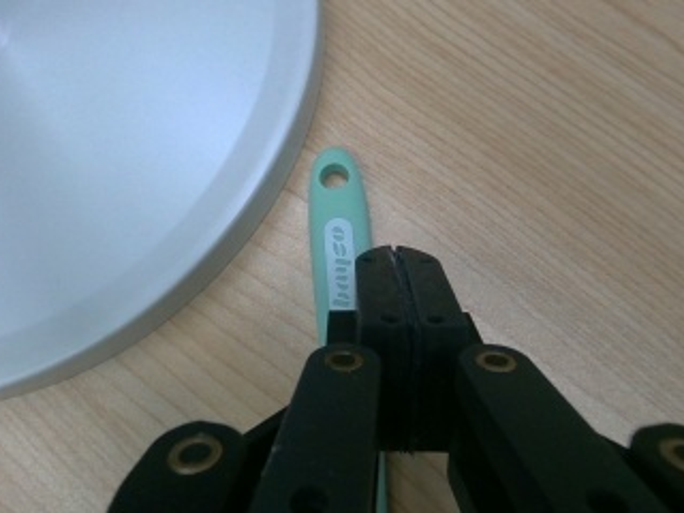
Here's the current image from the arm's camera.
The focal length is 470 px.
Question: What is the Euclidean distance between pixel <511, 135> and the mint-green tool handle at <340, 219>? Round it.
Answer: approx 5 cm

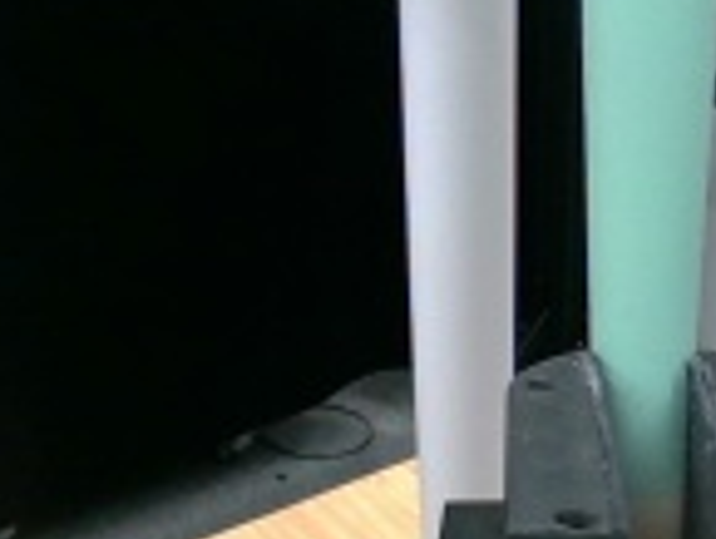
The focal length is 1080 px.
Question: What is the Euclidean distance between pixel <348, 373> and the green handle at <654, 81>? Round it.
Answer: approx 195 cm

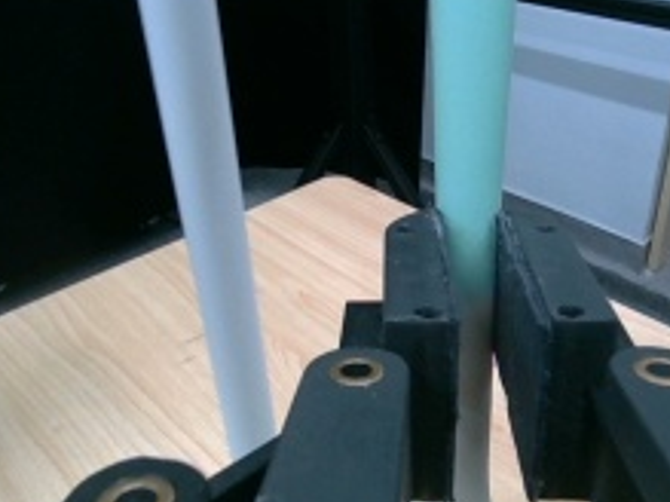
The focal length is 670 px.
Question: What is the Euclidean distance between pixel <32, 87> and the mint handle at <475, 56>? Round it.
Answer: approx 165 cm

